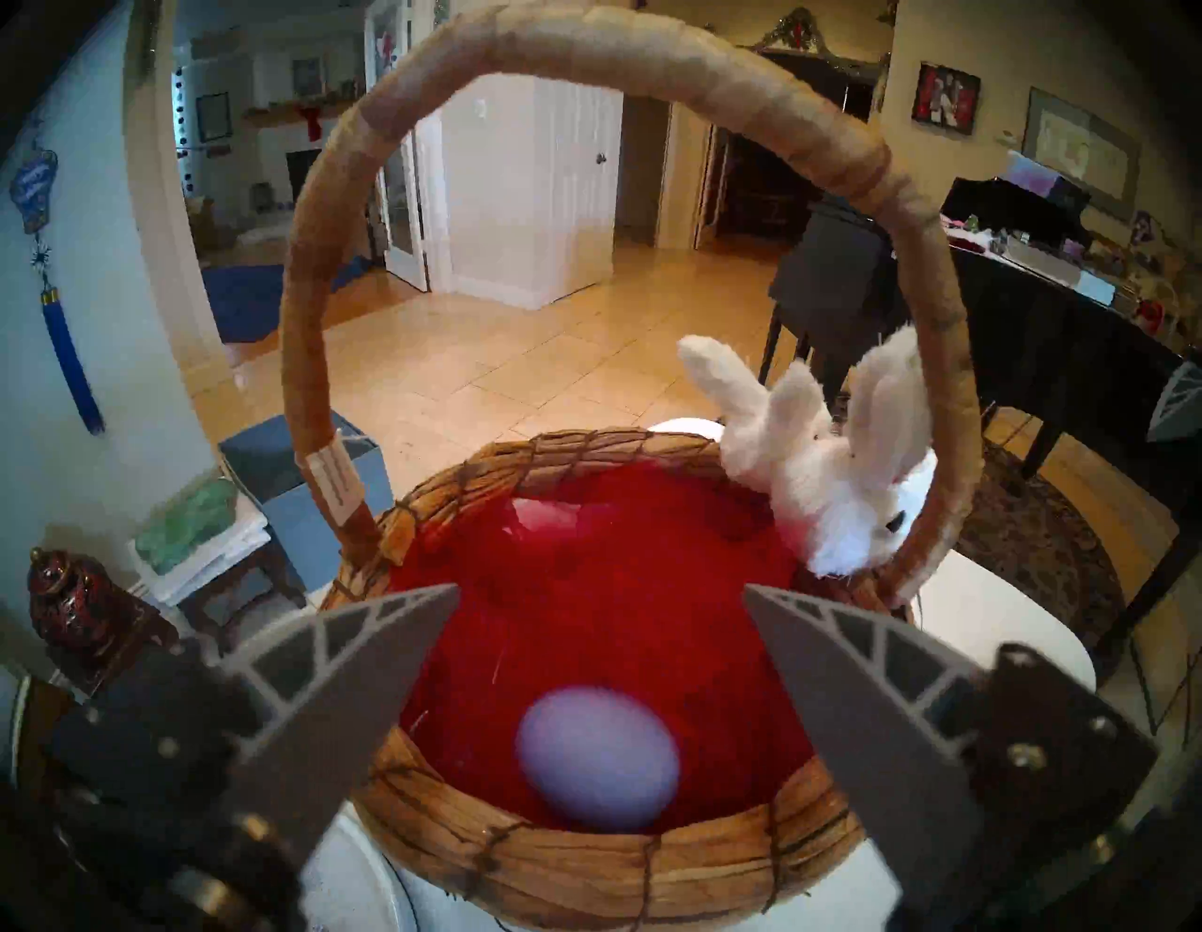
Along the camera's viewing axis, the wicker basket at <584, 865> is 10cm out.
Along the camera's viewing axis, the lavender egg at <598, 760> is 12cm out.
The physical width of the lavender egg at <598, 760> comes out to 5cm.
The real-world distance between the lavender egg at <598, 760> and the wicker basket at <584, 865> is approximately 3cm.
